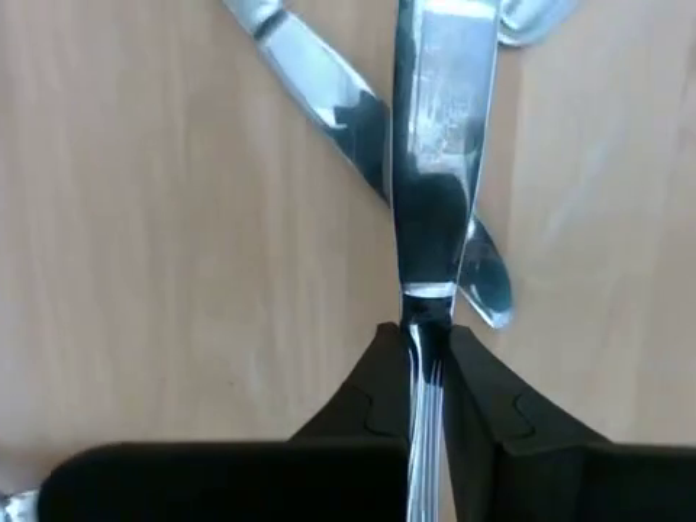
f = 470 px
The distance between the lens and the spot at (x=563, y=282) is 13 cm.
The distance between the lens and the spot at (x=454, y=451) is 8 cm.
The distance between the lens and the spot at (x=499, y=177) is 13 cm.
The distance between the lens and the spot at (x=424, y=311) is 10 cm.
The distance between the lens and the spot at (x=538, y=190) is 13 cm.
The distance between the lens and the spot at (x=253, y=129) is 13 cm.
